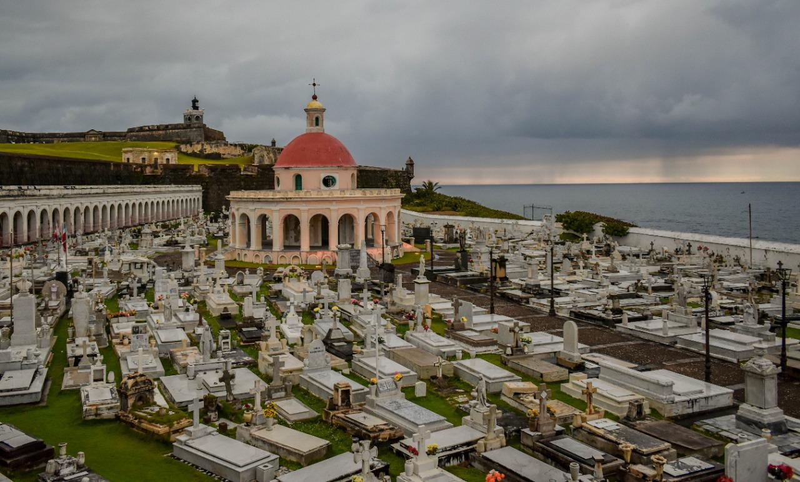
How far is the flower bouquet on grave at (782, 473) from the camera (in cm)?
832.8
